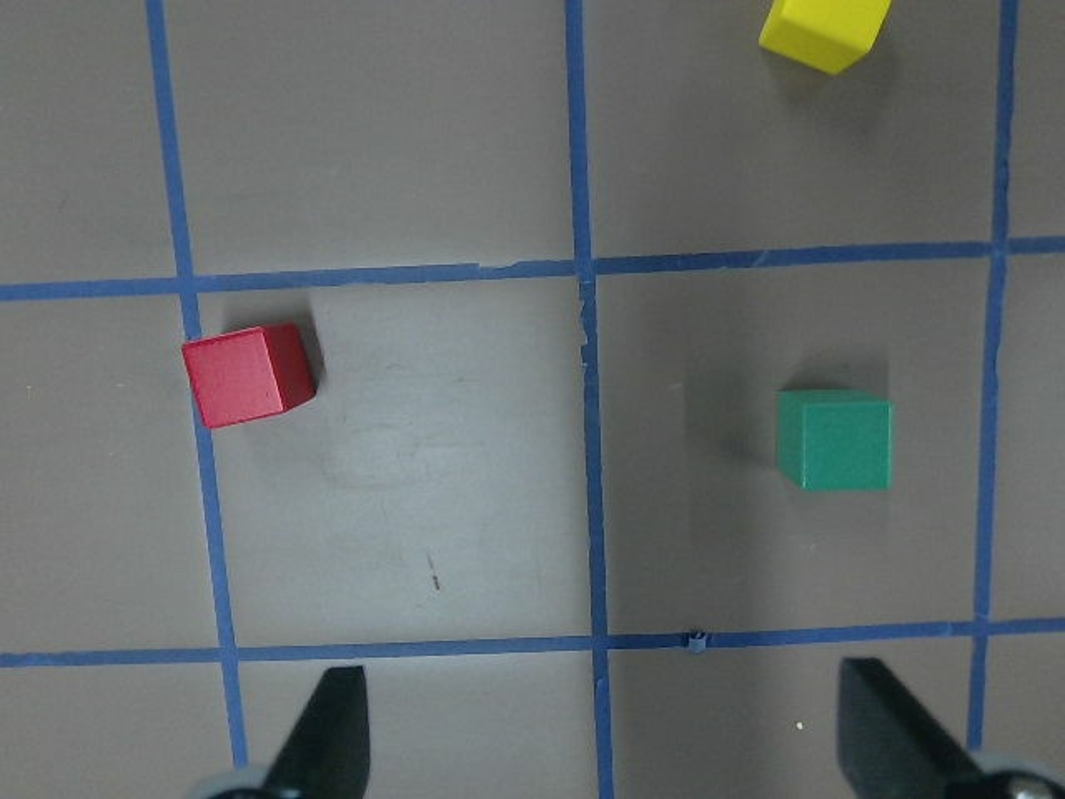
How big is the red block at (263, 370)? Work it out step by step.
Physical span ≈ 6.7 cm
Endpoints: (192, 387), (307, 361)
Span in pixels = sqrt((307 - 192)^2 + (387 - 361)^2) = 118 px
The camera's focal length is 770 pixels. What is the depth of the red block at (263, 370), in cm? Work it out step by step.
Depth = focal length * physical span / span in pixels = 770 * 6.7 / 118 = 43.7 cm
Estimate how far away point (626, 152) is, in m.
0.45
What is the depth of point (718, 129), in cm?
44.5
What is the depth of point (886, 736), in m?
0.12
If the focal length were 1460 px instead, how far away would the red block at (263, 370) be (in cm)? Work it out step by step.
Depth = focal length * physical span / span in pixels = 1460 * 6.7 / 118 = 82.9 cm
